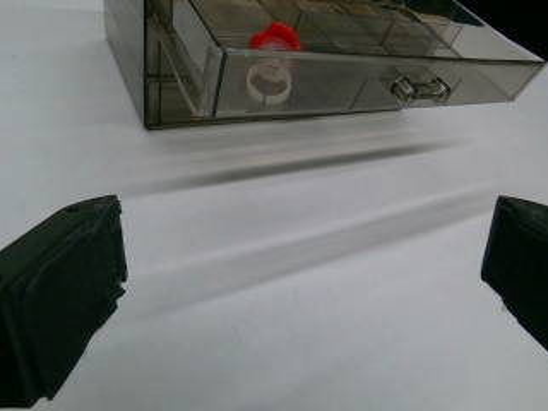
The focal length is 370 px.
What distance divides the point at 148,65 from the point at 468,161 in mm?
259

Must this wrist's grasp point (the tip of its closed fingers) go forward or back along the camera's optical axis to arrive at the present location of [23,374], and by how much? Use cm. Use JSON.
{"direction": "back", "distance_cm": 5.4}

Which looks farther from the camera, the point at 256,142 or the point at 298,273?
the point at 256,142

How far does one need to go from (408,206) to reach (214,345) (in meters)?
0.160

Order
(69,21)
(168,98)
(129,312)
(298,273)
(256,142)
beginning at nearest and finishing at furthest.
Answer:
(129,312), (298,273), (168,98), (256,142), (69,21)

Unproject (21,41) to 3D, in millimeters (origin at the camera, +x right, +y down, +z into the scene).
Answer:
(-187, -121, 276)

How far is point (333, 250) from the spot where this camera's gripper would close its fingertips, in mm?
96

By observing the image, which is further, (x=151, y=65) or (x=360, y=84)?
(x=151, y=65)

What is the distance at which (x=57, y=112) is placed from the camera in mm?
231

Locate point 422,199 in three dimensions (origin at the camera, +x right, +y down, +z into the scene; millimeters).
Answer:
(104, -4, 258)

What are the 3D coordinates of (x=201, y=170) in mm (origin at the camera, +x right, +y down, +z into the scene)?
(-44, -21, 225)

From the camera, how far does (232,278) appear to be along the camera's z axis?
0.178 m

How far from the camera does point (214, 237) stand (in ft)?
0.629

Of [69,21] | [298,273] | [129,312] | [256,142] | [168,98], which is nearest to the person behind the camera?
[129,312]

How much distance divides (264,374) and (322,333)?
34 millimetres

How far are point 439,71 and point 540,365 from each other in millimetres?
159

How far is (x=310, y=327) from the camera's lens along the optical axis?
0.556ft

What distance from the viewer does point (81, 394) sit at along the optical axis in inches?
5.10

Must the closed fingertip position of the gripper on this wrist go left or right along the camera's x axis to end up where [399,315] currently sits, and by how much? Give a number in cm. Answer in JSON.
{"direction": "right", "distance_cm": 5.2}

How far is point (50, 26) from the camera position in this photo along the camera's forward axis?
0.302m

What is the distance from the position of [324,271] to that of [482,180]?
0.600 feet

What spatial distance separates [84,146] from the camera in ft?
0.702

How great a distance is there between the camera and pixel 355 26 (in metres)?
0.240

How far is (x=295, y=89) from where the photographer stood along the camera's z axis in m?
0.157

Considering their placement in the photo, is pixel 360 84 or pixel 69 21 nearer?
pixel 360 84

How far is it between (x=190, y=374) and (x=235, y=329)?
0.084ft

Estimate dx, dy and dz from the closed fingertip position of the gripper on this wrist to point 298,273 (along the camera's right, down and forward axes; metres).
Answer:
(0.001, 0.027, 0.076)
